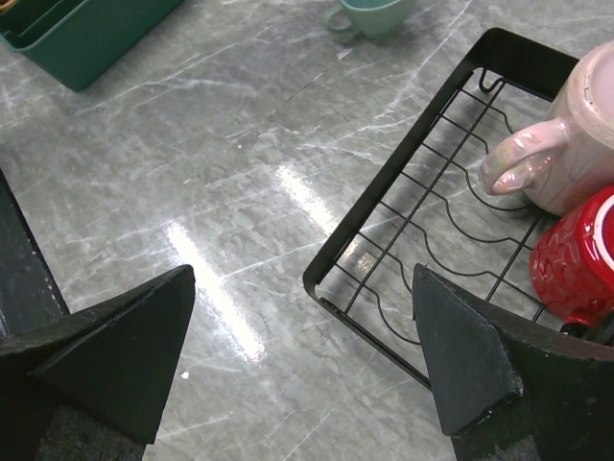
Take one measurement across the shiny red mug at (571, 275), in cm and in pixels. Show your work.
Physical size: about 8.3 cm
Edge pixels: (571, 210), (571, 323)
Size in the image = 323 - 210 = 113 px
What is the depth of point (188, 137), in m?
0.443
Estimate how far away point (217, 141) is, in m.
0.434
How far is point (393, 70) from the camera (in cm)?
42.0
